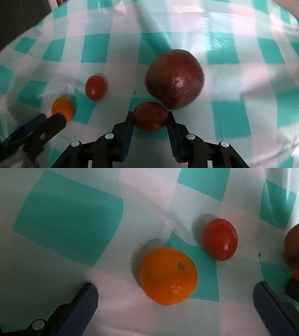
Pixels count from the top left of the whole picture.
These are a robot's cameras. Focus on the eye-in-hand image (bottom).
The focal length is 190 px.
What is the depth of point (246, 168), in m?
0.21
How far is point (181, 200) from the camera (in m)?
0.18
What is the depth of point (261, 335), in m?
0.13
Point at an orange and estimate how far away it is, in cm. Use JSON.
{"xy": [168, 275], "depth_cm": 11.6}
